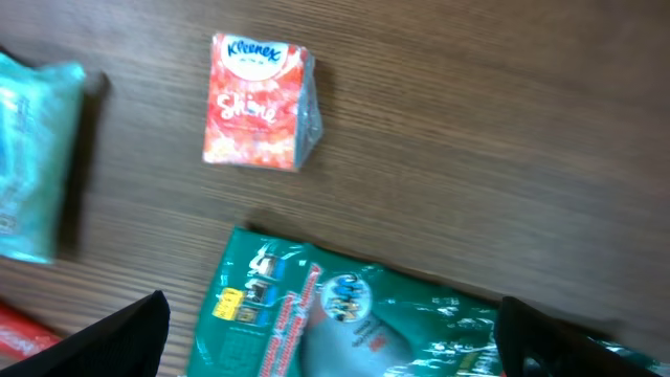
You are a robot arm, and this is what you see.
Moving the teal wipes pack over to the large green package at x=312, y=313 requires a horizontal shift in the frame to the right.
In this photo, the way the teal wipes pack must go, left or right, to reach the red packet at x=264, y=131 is right.
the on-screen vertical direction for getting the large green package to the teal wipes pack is up
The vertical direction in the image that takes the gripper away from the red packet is down.
